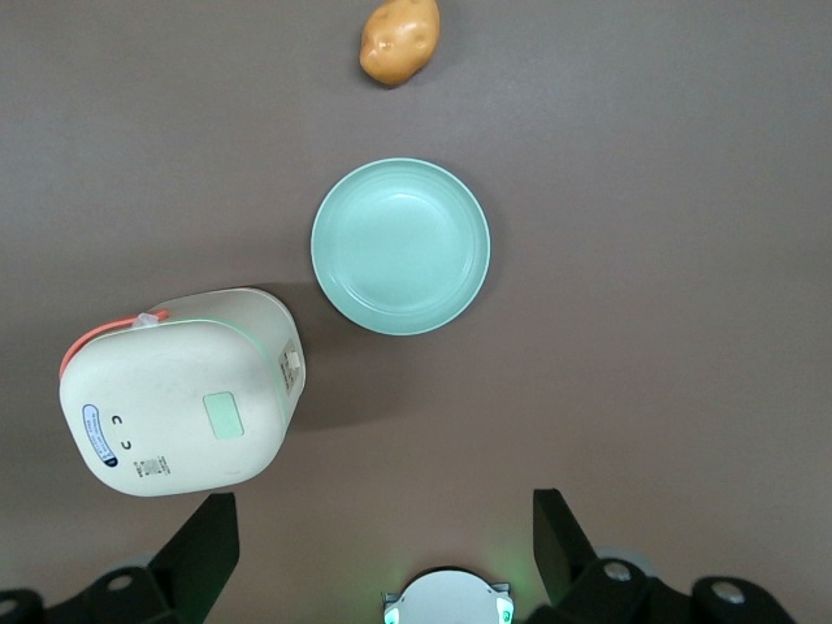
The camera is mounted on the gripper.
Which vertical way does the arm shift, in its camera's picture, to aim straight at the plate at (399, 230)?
up
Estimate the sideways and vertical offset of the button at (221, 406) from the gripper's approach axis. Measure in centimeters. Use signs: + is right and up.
[-16.6, -6.3]
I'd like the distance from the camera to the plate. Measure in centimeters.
57.0
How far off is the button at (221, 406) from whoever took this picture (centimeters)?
43.5
